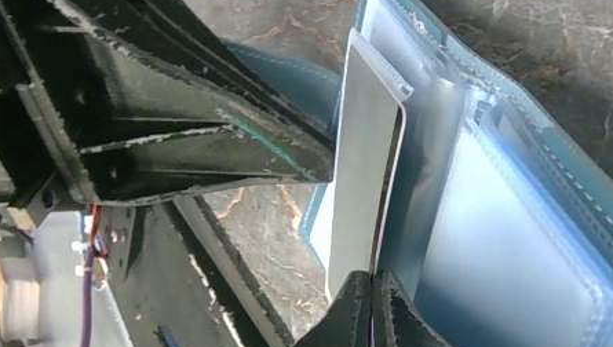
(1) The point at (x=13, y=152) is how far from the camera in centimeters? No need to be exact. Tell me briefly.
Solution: Around 19cm.
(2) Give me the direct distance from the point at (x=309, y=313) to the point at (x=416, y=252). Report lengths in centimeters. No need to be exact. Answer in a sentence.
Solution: It's about 10cm.
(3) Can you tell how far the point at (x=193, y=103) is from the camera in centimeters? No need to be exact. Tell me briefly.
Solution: Depth: 19cm.
